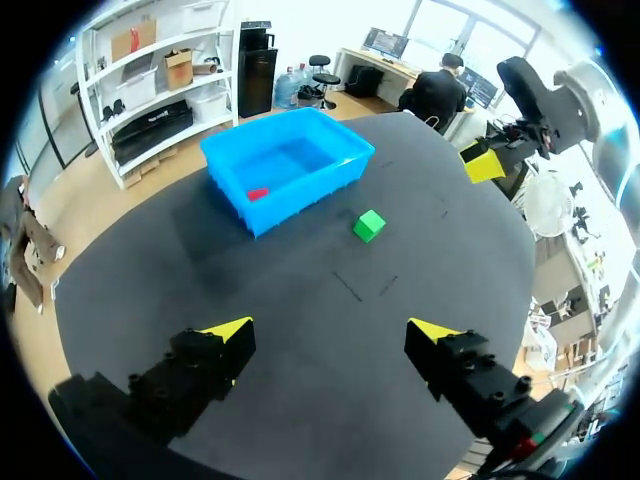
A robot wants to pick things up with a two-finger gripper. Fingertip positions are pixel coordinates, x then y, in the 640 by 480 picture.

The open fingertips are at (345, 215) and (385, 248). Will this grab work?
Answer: Yes

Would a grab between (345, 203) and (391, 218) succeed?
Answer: No

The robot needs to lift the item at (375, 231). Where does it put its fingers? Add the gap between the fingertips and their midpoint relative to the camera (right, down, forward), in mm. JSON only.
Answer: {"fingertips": [[356, 219], [376, 242]], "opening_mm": 45, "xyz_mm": [54, -21, 304]}

